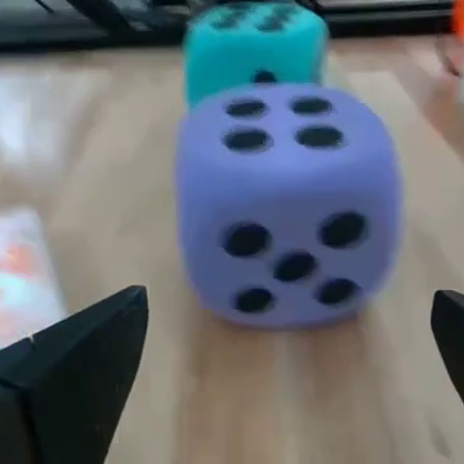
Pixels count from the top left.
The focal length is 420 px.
Q1. To be at the purple die at pixel [288, 178], must the teal die at pixel [257, 43] go farther from the camera or closer to it?
A1. closer

Q2. Down or up: in the picture, where is the teal die at pixel [257, 43] compared with the purple die at pixel [288, 178]?
A2. up

Q3. Is the purple die at pixel [288, 178] narrow enough for a 4 cm grip?
A3. No

